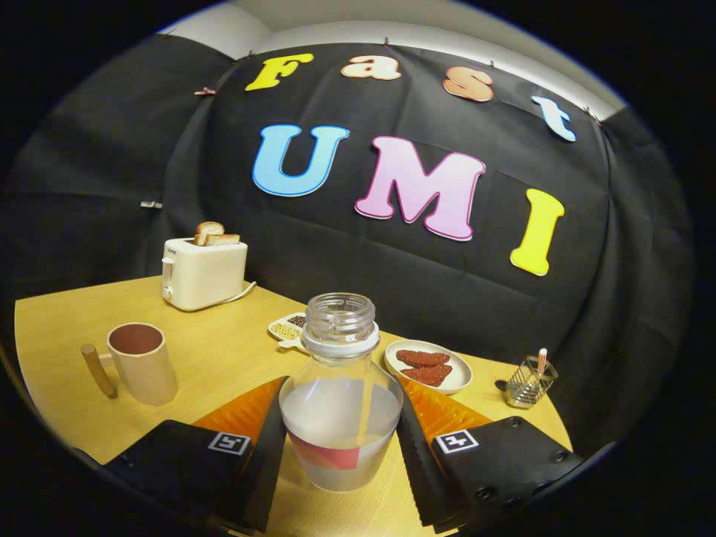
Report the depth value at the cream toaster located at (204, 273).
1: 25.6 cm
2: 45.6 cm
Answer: 2: 45.6 cm
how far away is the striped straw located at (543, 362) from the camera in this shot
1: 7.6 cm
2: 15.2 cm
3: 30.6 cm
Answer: 3: 30.6 cm
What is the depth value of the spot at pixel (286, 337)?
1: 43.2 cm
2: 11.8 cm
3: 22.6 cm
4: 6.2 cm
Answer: 1: 43.2 cm
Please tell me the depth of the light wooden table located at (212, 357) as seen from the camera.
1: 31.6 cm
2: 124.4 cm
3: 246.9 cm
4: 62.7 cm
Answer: 1: 31.6 cm
